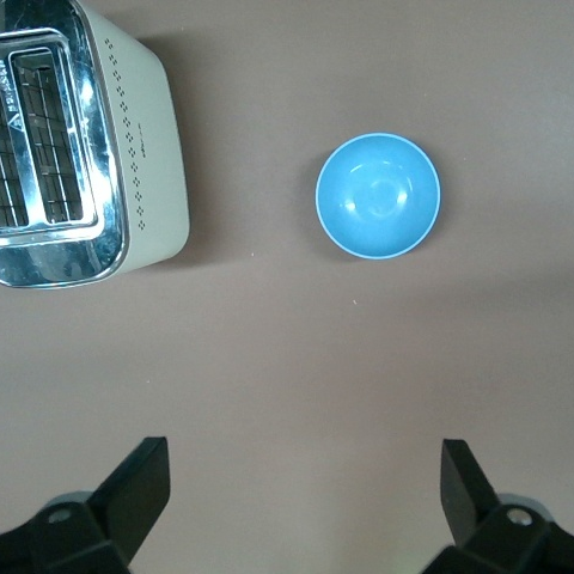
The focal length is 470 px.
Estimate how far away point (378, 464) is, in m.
0.628
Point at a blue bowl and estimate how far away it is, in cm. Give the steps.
Location: (379, 182)
Opposite edges: (377, 133), (377, 258)
Apparent size = 258 − 133 = 125 px
Physical size ≈ 14.0 cm
Depth = focal length × physical size / apparent size = 470 × 14.0 / 125 = 52.6 cm
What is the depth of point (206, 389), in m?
0.620
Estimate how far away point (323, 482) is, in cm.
63.8
